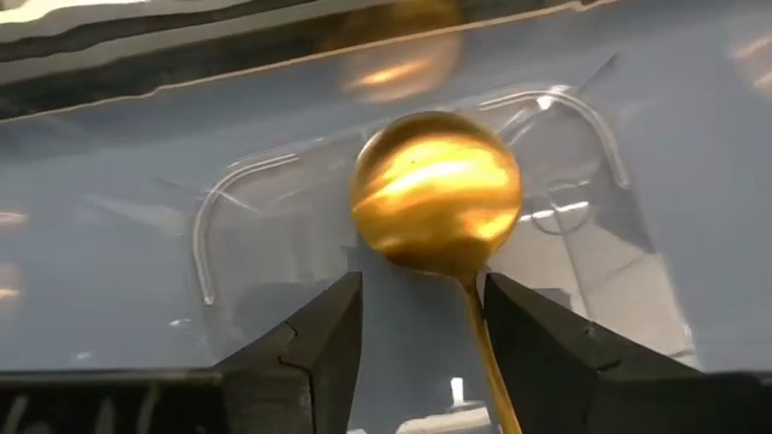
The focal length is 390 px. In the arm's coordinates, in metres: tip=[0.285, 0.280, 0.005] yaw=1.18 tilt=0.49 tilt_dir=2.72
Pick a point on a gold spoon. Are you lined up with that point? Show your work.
Gold spoon: pixel (436, 182)
Where the gripper would land: (425, 288)
Error right in the image ~ 0.001 m
Error up in the image ~ 0.026 m
Image right, in the arm's axes = (cos(yaw), sin(yaw)) = (cos(1.18), sin(1.18)) = (0.381, 0.925)
Image up, in the arm's axes = (-sin(yaw), cos(yaw)) = (-0.925, 0.381)
Move = error right * image right + error up * image up = 0.001 * (0.381, 0.925) + 0.026 * (-0.925, 0.381) = (-0.024, 0.011) m
Target = tip + move = (0.285, 0.280) + (-0.024, 0.011) = (0.261, 0.291) m
Length of the move = sqrt((-0.024)**2 + 0.011**2) = 0.026 m
Lined up (within 0.02 m)? 0.026 >= 0.02, so no
